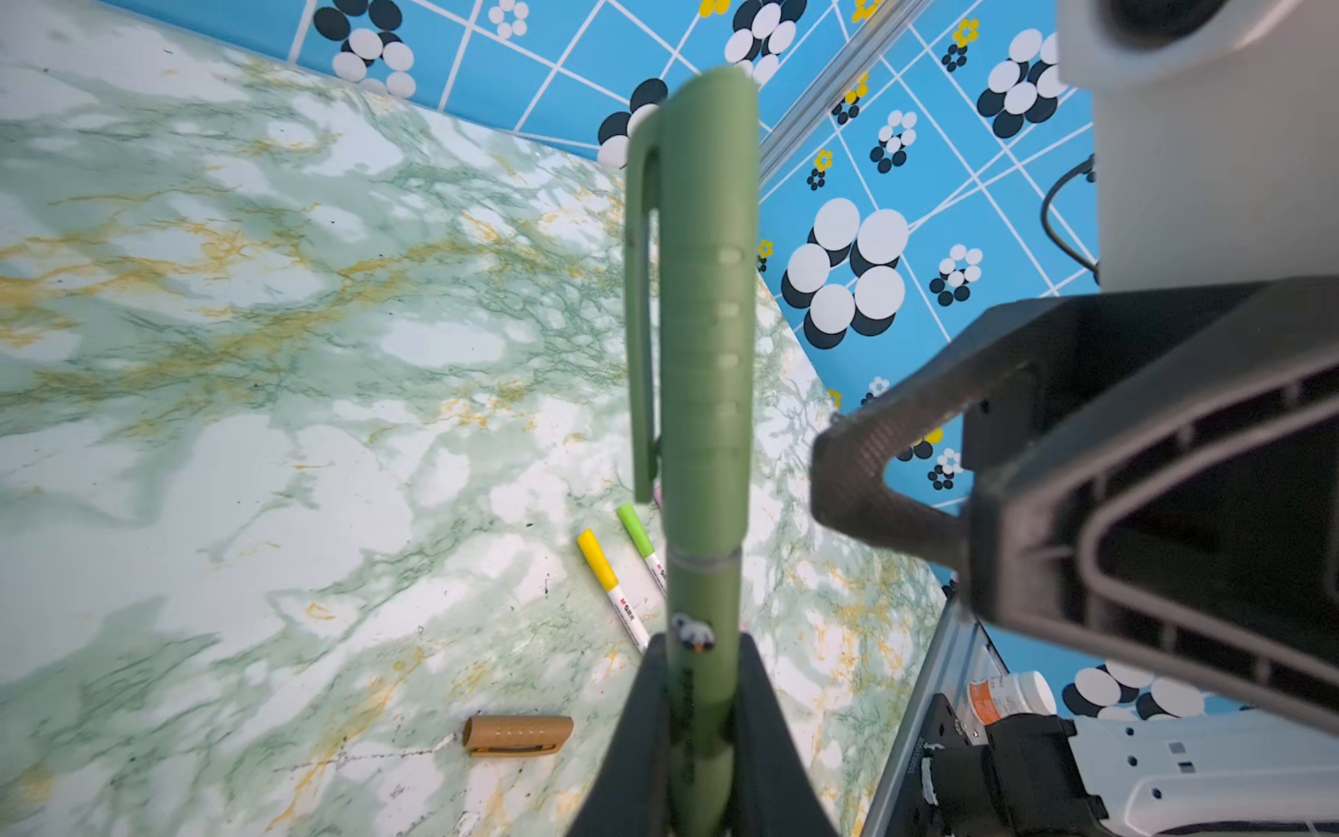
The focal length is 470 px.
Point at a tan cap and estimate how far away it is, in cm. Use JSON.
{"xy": [499, 736], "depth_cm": 24.1}
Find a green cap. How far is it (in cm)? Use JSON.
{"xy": [630, 518], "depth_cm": 36.4}
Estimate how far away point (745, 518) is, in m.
0.07
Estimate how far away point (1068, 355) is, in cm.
10.8
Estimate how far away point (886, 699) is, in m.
0.48
